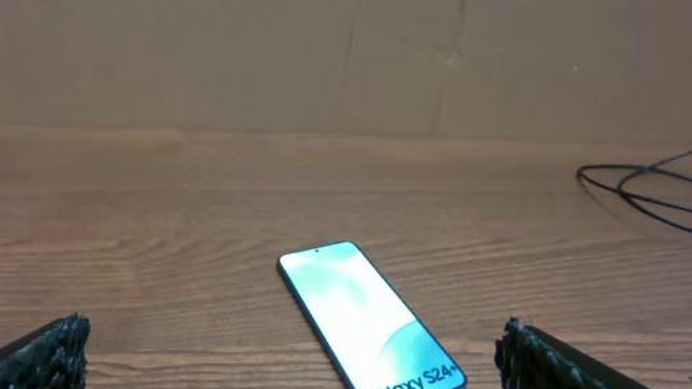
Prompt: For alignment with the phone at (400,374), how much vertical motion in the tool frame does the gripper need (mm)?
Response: down by 157 mm

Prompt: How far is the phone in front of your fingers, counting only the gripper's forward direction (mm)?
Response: around 128 mm

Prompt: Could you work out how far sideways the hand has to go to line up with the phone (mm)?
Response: right by 66 mm

